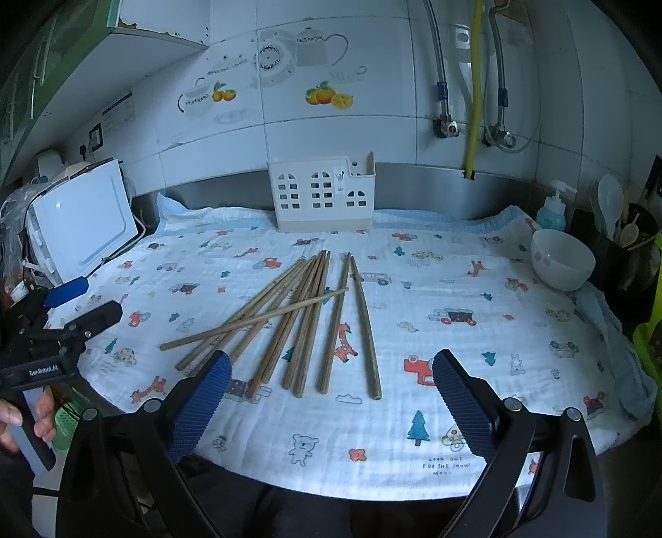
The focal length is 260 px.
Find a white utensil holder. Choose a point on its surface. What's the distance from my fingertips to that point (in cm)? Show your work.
Where the fingertips would meet: at (332, 351), depth ≈ 12.9 cm
White utensil holder: at (325, 193), depth ≈ 43.5 cm
Ahead = object depth − fingertip depth = 43.5 − 12.9 = 30.6 cm
Right of the fingertips ≈ -1.0 cm
Down from the fingertips ≈ -19.3 cm
Distance = √(ahead² + right² + down²) = √(30.6² + (-1.0)² + (-19.3)²) = 36.2 cm
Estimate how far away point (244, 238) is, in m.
0.481
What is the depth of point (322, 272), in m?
0.351
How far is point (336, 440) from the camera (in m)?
0.169
